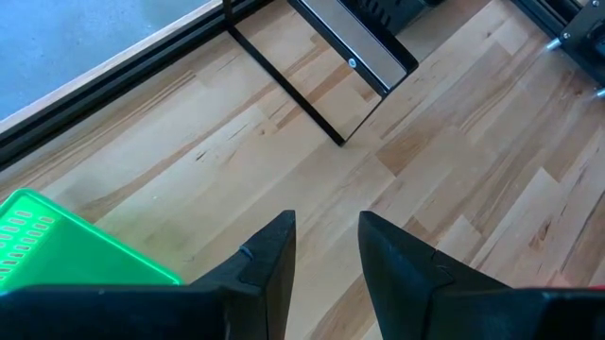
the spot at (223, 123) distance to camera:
13.6 in
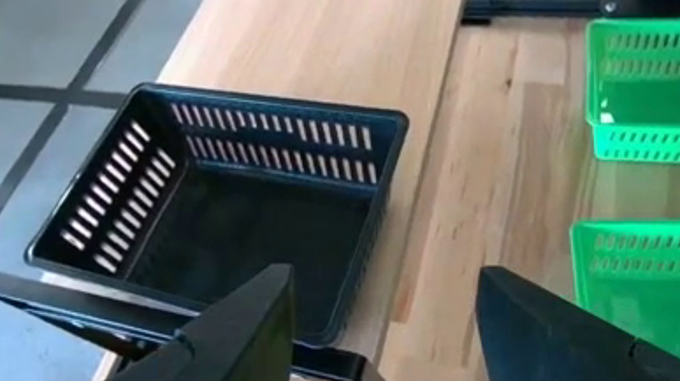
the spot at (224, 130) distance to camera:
12.2 in
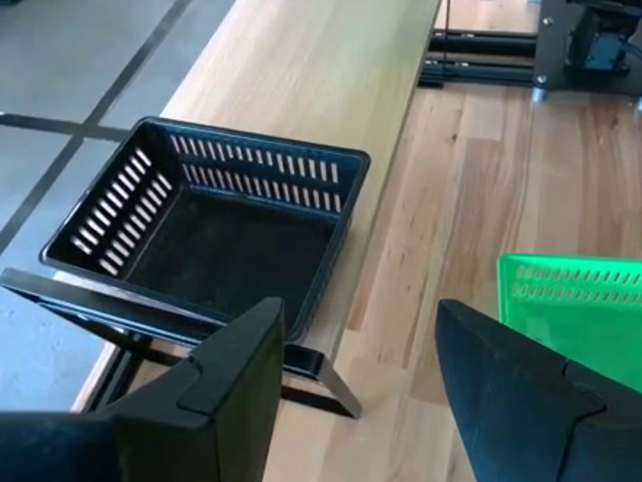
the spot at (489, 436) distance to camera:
3.2 in
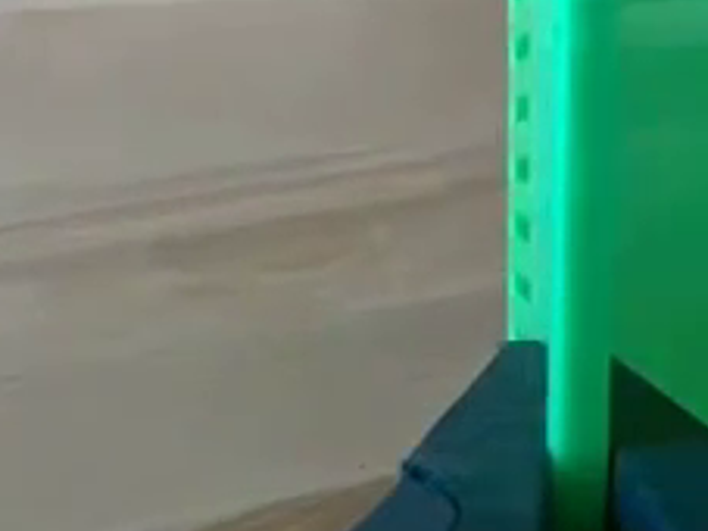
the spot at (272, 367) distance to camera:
10.5 in
